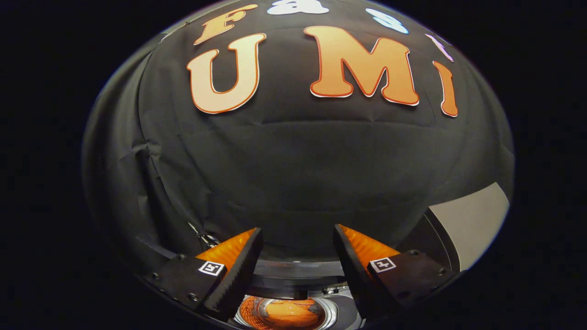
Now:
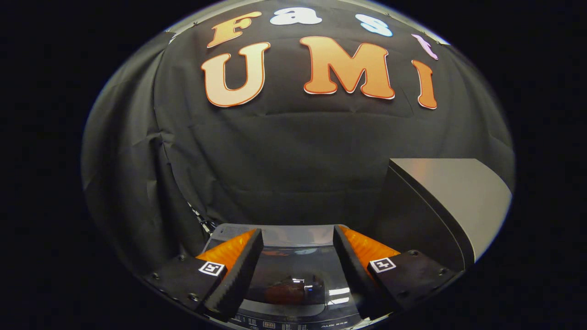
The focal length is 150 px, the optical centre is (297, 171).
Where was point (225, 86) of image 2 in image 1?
[213, 88]
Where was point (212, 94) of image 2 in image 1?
[198, 98]
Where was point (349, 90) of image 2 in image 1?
[368, 94]
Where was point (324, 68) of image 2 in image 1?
[336, 63]
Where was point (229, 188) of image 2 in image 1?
[226, 204]
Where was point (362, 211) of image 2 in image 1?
[372, 229]
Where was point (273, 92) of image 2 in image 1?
[270, 95]
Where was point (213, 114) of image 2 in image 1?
[201, 122]
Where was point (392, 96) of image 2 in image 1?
[417, 102]
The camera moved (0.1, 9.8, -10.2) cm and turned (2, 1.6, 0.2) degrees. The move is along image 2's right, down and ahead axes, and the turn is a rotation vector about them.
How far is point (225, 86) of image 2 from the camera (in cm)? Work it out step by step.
Match in image 1: (213, 88)
Lens distortion: too large to triangulate
Estimated depth ~ 49.9 cm
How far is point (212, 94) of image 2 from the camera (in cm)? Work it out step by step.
Match in image 1: (198, 98)
Lens distortion: too large to triangulate
Estimated depth ~ 51.8 cm
